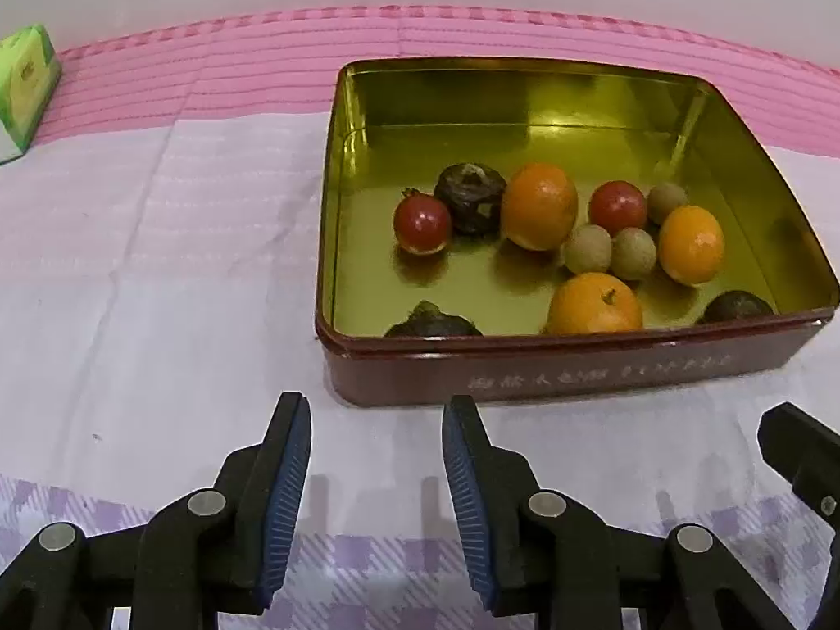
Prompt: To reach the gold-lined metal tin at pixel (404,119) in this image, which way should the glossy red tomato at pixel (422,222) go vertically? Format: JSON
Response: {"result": "up"}

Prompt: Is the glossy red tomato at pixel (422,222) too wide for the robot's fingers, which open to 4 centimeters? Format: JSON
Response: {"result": false}

